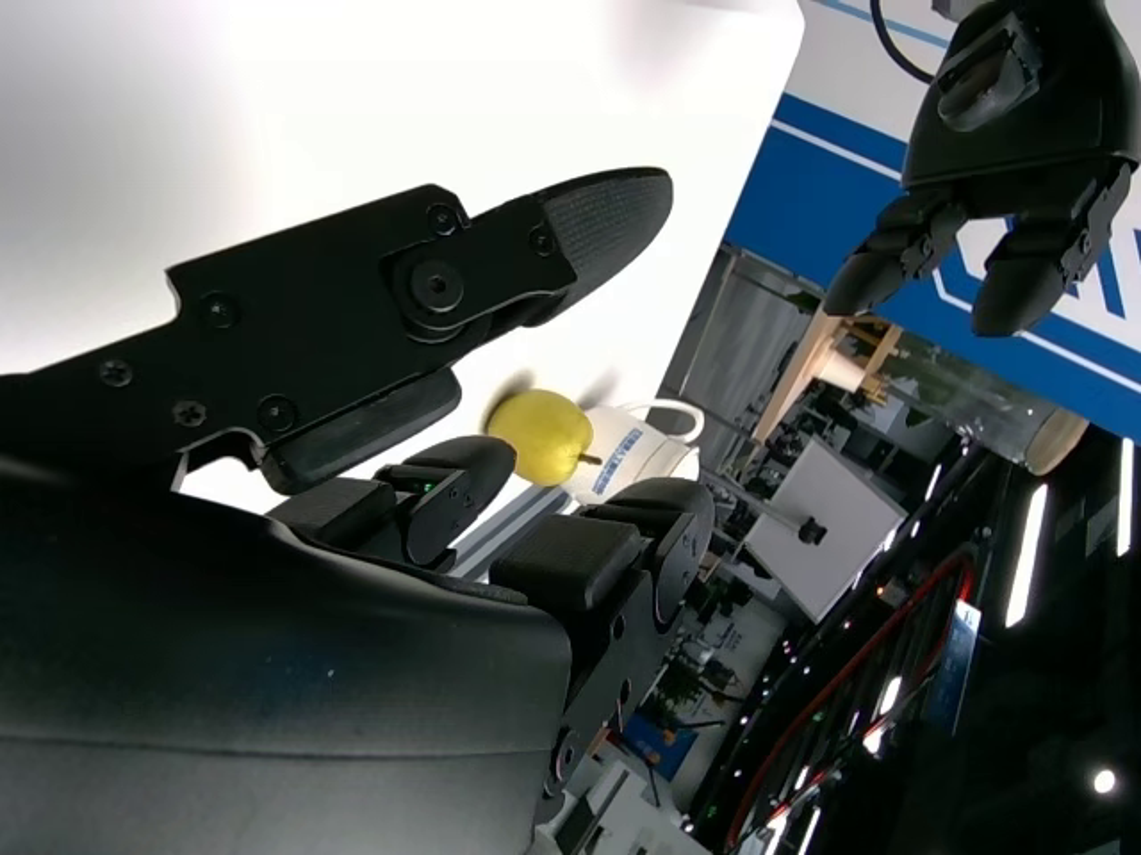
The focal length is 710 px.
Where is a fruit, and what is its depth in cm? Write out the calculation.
Position in the image: (544, 426)
Endpoints: (497, 406), (579, 460)
Size in pixels = √((579 − 497)² + (460 − 406)²) = 98 px
Actual size ≈ 6.3 cm
Distance from the camera = focal length × actual size ÷ size in pixels = 710 × 6.3 ÷ 98 = 45.6 cm
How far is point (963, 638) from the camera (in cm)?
444.7
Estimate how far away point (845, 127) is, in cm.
115.4
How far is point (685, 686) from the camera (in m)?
5.846
